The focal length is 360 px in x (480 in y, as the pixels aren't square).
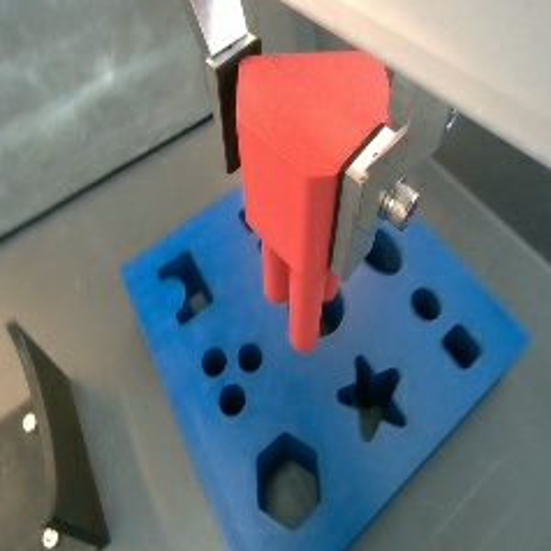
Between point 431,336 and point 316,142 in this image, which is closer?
point 316,142

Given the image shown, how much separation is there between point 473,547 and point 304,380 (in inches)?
5.53

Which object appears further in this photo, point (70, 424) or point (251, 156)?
point (70, 424)

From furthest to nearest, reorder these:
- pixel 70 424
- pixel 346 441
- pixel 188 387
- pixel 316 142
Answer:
pixel 70 424, pixel 188 387, pixel 346 441, pixel 316 142

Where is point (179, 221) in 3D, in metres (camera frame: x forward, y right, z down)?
(0.392, -0.105, -0.044)

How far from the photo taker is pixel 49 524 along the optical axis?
0.663 feet

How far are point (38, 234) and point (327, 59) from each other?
0.390 meters

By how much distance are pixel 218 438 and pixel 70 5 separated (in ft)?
1.323

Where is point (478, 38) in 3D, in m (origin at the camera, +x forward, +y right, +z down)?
(0.064, 0.036, -0.032)

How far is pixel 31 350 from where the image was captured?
0.263 m

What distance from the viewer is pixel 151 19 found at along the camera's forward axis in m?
0.437

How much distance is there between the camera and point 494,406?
0.282m

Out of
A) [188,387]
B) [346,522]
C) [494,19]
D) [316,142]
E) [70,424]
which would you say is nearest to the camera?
[494,19]

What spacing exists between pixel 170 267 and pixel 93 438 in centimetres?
12.2

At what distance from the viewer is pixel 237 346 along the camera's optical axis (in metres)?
0.265

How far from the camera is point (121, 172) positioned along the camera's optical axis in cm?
43.5

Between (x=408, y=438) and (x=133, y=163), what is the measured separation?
0.380 m

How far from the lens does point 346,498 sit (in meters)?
0.215

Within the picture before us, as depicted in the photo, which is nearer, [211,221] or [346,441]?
[346,441]

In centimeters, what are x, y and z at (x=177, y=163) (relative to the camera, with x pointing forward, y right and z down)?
(43.5, -11.9, -10.2)

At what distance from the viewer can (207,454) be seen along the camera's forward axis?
0.757 ft

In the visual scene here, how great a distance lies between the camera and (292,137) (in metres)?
0.115

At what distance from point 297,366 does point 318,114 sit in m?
0.161
